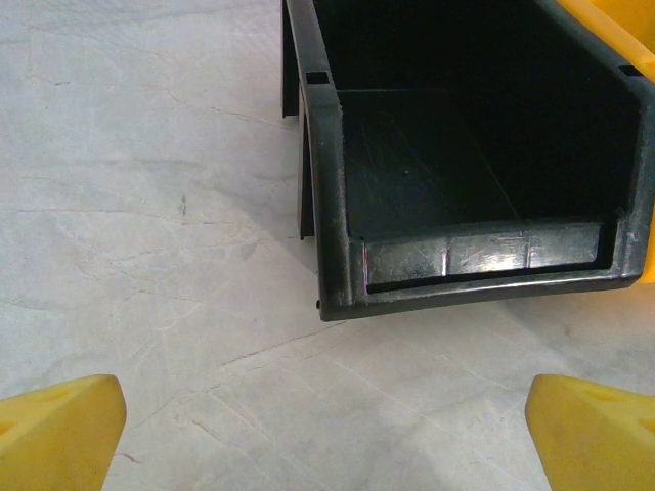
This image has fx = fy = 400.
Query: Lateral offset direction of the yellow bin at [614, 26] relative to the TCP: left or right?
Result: Right
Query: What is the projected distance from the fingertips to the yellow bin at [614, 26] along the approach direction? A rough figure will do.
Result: 11 centimeters
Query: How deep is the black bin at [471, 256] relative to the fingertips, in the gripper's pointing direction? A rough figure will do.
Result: 5 centimeters
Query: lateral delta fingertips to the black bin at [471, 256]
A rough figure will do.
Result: 5 centimeters to the right
